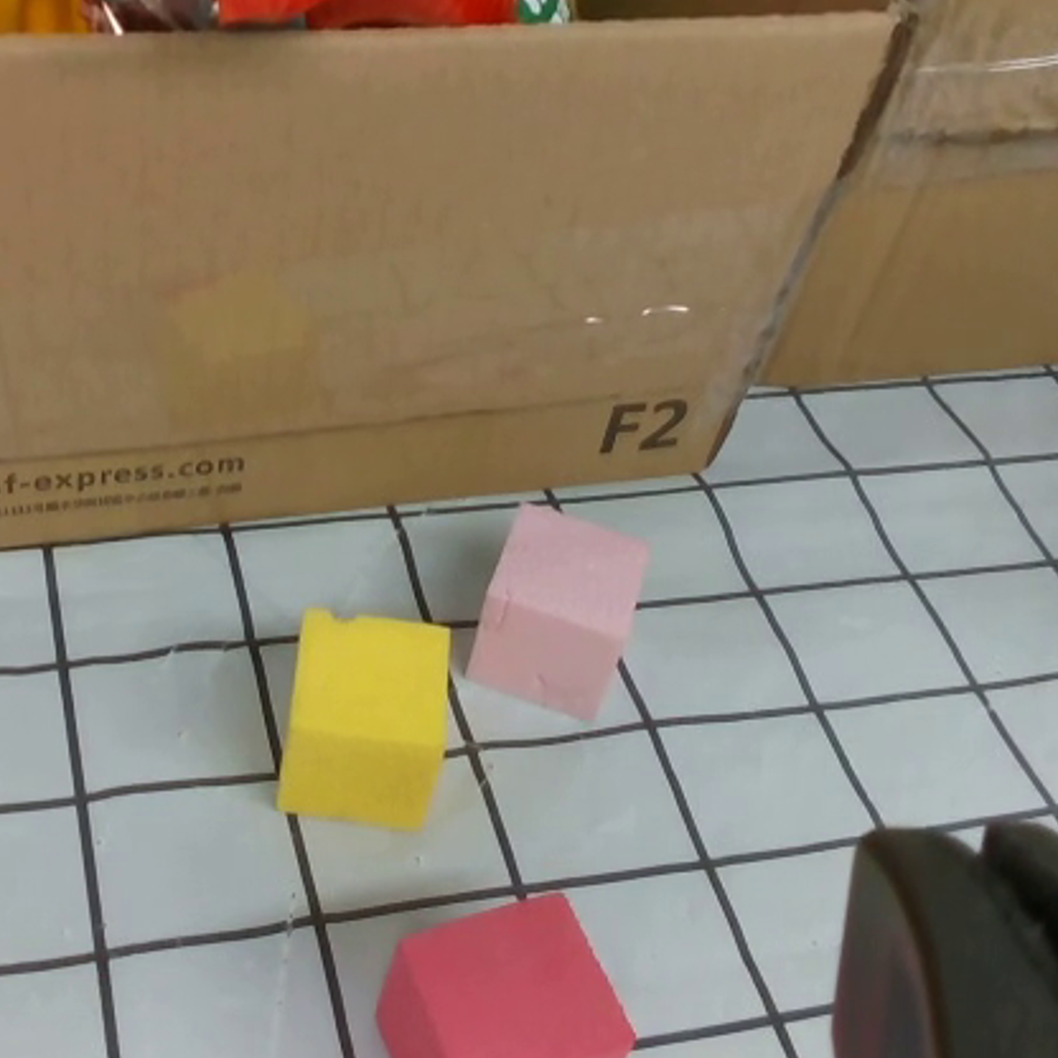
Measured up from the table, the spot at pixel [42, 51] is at 16 centimetres.
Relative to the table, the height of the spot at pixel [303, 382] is 6 centimetres.
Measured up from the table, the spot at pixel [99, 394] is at 6 centimetres.
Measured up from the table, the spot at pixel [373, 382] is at 6 centimetres.
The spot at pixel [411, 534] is 0 centimetres above the table.
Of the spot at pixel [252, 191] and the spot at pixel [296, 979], the spot at pixel [296, 979] is lower.
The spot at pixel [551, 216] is 11 centimetres above the table.
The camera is 32 centimetres above the table.
